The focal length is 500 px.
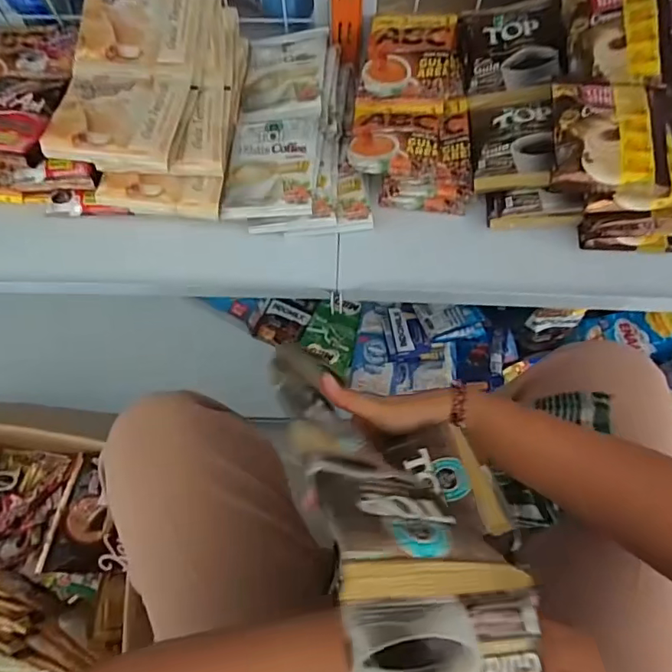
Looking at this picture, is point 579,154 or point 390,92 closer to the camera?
point 579,154

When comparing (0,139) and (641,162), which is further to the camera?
(0,139)

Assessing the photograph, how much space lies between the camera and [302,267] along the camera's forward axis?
2.401 ft

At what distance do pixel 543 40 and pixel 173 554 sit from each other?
1.939 feet

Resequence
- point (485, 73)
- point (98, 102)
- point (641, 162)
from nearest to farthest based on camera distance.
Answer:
point (641, 162)
point (98, 102)
point (485, 73)

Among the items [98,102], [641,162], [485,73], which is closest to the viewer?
[641,162]

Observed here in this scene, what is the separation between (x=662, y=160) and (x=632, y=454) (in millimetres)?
236

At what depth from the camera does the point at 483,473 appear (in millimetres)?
359

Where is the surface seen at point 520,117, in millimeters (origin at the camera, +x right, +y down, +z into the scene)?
(168, -199, 455)

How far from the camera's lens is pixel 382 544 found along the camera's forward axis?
228 millimetres

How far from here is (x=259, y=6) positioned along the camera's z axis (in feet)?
1.83

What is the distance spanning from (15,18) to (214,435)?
504 millimetres

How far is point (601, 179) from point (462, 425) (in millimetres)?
225

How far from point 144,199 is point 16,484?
59.8 cm

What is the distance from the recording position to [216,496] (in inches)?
18.28

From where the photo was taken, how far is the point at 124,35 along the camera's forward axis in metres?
0.46

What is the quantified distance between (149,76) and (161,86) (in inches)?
0.67

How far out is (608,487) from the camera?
0.34 m

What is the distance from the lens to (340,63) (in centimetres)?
52.3

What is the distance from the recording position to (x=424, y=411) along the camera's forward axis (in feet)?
1.30

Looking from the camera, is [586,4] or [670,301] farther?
[670,301]

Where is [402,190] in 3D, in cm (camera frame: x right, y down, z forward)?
(6.3, -13.7, 47.0)

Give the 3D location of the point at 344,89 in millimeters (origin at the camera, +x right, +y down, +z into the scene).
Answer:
(9, -261, 529)
